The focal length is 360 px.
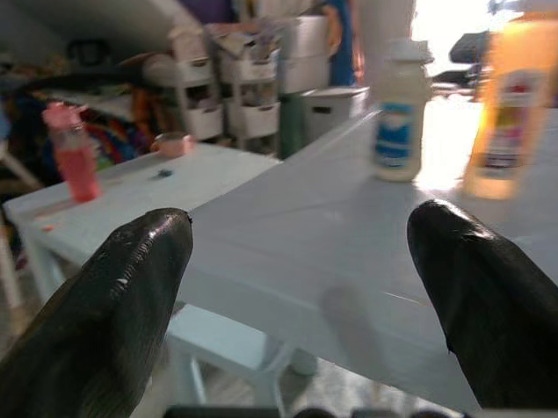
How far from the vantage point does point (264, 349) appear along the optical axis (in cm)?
75.8

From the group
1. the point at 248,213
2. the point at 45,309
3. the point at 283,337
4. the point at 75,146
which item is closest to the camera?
the point at 45,309

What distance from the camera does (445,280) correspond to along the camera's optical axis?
82mm

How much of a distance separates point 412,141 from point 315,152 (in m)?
0.170

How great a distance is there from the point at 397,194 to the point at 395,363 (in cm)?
21.3

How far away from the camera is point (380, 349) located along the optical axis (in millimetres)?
203

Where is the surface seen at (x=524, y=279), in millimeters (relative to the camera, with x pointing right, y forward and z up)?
(43, 63, -13)

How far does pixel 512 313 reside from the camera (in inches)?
2.43

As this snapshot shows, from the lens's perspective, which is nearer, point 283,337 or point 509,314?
point 509,314

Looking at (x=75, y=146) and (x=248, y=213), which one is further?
(x=75, y=146)

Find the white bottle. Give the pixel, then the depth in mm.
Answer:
(397, 115), 363 mm

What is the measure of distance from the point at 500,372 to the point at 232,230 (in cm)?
26.3

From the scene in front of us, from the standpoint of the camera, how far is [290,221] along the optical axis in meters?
0.329

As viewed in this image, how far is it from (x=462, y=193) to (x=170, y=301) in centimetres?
35.2

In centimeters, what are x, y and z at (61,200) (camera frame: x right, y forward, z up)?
(-63.0, 104.0, 2.4)

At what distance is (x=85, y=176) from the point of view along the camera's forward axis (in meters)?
1.006

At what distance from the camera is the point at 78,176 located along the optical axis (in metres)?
0.995

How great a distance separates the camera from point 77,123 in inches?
38.34
